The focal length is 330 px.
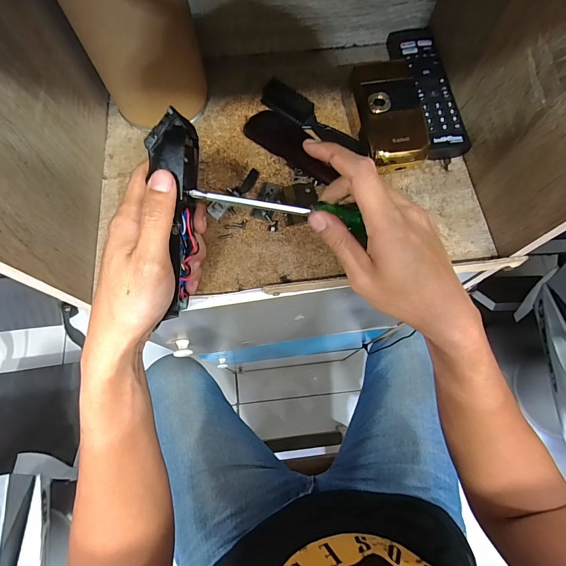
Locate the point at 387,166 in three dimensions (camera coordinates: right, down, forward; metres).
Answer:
(0.103, -0.115, 0.324)

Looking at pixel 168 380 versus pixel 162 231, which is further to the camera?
pixel 168 380

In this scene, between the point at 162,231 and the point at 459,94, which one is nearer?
the point at 162,231

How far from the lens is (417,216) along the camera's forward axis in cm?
24.3

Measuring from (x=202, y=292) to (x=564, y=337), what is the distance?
790 millimetres

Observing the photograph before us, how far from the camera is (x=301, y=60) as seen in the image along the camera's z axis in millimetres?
393

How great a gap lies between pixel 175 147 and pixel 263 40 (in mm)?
243

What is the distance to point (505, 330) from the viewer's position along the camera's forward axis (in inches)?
41.52

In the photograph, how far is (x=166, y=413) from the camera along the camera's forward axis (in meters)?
0.592

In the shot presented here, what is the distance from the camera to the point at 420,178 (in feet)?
1.110

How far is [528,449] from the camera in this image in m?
0.304

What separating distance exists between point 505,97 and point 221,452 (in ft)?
1.914

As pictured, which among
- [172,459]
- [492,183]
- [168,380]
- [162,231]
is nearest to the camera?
[162,231]

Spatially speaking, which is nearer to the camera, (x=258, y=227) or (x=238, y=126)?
(x=258, y=227)

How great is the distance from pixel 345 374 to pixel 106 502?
919mm

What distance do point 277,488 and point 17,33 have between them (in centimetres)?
58.6

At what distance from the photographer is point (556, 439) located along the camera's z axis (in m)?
0.902

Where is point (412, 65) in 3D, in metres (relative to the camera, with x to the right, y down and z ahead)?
(0.142, -0.239, 0.362)

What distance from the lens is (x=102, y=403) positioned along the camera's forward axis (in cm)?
25.1

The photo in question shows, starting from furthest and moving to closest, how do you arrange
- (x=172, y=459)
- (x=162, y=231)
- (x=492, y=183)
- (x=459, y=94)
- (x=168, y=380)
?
(x=168, y=380) → (x=172, y=459) → (x=459, y=94) → (x=492, y=183) → (x=162, y=231)

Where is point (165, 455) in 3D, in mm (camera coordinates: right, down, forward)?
(-194, 285, 544)

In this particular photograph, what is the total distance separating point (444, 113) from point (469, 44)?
6.1 cm

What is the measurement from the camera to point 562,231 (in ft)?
0.818
